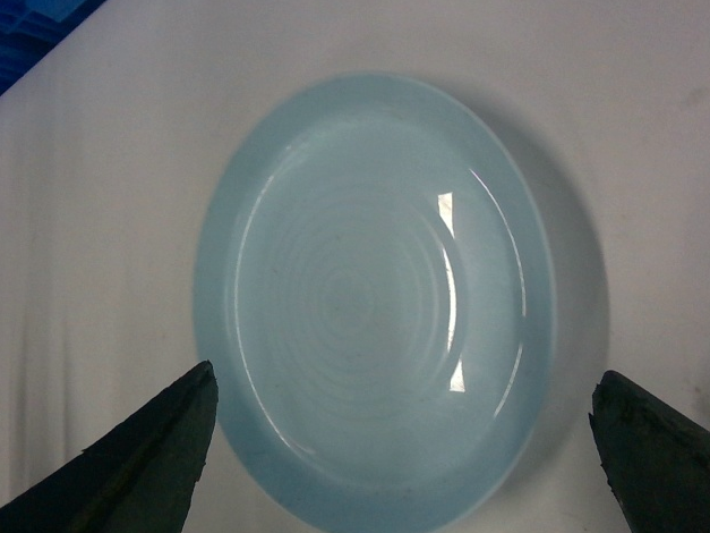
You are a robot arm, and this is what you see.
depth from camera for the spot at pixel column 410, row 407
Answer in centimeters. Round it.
Maybe 17 cm.

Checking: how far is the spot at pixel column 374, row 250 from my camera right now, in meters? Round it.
That's 0.19 m.

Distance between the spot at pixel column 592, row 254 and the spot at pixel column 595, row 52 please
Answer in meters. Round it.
0.07 m

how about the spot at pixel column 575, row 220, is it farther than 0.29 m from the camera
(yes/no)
No.

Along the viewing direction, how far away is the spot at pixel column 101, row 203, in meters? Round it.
The depth is 0.35 m.

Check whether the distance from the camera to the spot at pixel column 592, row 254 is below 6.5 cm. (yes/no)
No.

